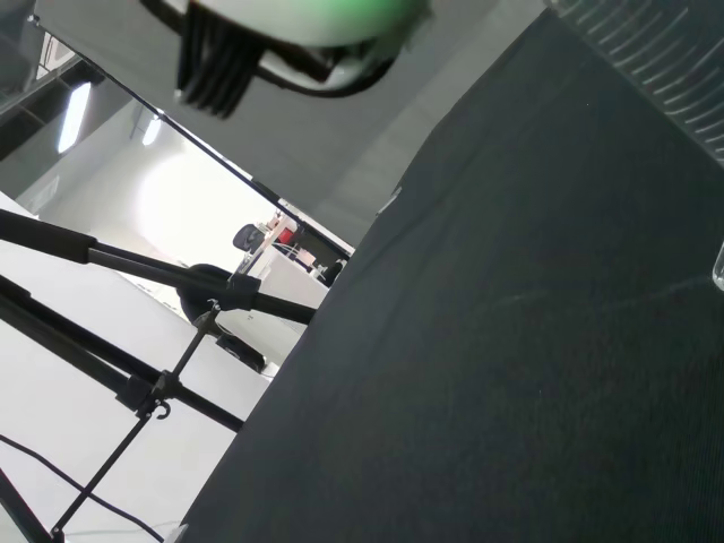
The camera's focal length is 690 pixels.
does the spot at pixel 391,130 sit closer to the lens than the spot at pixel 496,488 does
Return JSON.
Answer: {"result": false}
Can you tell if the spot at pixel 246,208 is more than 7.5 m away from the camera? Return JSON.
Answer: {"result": false}
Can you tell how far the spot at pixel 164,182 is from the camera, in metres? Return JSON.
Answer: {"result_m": 4.84}
